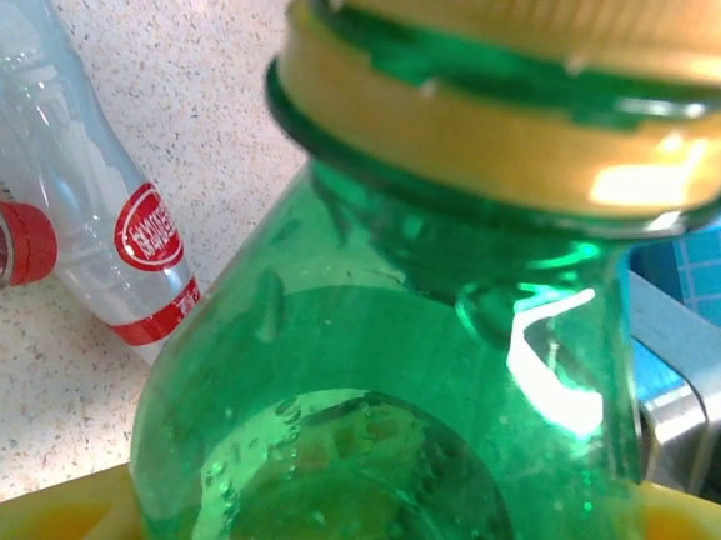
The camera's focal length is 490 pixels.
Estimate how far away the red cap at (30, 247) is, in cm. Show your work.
Real size ~ 2.8 cm
Edges: (24, 203), (36, 280)
Size in the image = sqrt((36 - 24)**2 + (280 - 203)**2) = 78 px
Depth = focal length * real size / size in the image = 490 * 2.8 / 78 = 17.6 cm
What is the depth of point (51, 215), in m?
0.182
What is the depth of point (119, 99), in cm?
26.9
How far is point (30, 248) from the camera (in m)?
0.169
